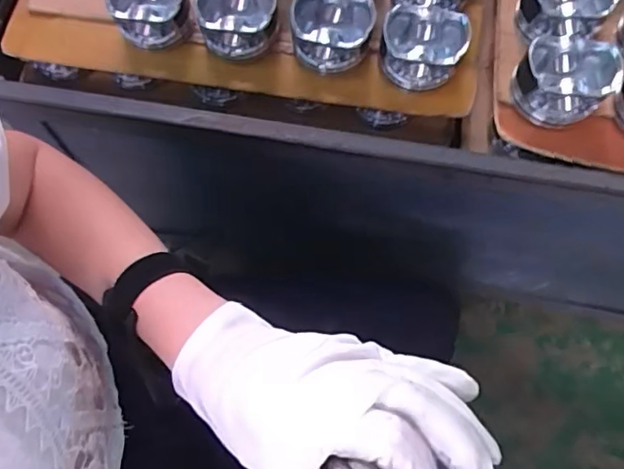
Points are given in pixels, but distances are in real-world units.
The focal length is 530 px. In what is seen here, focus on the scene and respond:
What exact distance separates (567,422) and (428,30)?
2.921 ft

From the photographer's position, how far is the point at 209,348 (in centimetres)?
30.2

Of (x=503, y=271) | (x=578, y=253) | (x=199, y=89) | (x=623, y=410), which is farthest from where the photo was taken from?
(x=623, y=410)

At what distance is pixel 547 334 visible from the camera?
1130 millimetres

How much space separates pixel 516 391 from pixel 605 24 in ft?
2.582

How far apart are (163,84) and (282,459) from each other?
45.0 cm

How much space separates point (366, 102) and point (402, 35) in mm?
75

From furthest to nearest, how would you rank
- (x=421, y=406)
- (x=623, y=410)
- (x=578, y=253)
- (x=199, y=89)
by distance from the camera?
1. (x=623, y=410)
2. (x=578, y=253)
3. (x=199, y=89)
4. (x=421, y=406)

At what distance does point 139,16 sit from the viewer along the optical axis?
51.3 cm

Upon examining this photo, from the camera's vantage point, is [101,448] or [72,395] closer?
[72,395]

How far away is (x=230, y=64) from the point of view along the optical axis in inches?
21.72

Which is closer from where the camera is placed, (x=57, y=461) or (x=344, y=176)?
(x=57, y=461)

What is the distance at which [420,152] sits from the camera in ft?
1.673

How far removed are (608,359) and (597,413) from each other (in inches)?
4.30

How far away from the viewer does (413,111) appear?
55.1 centimetres

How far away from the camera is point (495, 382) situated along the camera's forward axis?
1.132 meters

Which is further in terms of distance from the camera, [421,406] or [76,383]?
[76,383]

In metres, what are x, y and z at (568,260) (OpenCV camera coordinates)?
(0.343, 0.034, 0.742)

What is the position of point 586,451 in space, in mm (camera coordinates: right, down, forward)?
(529, 418, 1079)

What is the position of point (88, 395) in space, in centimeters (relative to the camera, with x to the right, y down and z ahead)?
(-14.2, 10.2, 33.3)

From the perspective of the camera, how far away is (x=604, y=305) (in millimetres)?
909

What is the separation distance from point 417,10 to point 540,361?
0.884 meters

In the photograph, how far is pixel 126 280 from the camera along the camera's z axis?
0.336m
